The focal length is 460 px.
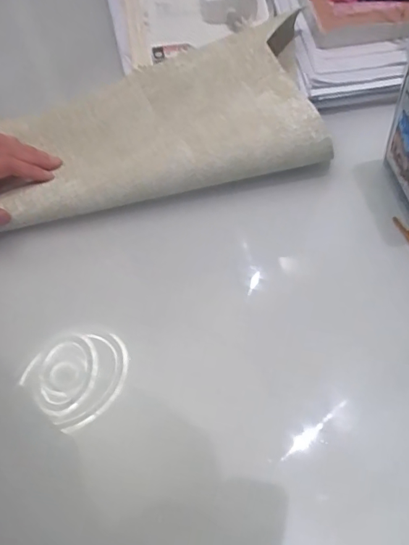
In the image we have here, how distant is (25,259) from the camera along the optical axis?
0.590 metres

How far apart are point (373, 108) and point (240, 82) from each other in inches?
7.41

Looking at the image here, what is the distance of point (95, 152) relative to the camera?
60.4 cm

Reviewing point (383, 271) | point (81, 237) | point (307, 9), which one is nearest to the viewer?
point (383, 271)

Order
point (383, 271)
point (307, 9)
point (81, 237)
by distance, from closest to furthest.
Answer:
point (383, 271)
point (81, 237)
point (307, 9)

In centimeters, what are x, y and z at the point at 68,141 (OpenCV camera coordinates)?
(-15.5, -14.3, 61.8)

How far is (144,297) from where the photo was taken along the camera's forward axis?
23.22 inches

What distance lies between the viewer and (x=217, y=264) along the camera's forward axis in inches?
22.46

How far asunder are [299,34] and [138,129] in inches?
10.85

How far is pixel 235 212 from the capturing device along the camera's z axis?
0.575 meters

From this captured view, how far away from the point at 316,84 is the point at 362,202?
6.83 inches

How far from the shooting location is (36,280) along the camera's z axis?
23.16 inches

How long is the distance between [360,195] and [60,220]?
0.357 meters

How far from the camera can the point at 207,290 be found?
0.574 metres

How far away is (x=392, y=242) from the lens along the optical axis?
0.550m

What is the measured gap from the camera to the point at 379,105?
660 millimetres

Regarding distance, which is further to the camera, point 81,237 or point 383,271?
point 81,237

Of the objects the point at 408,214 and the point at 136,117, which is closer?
the point at 408,214

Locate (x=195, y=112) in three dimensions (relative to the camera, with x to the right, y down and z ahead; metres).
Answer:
(-0.005, -0.178, 0.607)

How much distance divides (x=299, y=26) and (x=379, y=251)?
13.66 inches

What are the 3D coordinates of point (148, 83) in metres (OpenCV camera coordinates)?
(-0.061, -0.213, 0.632)

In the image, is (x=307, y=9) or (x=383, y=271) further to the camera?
(x=307, y=9)

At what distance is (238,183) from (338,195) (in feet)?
0.396
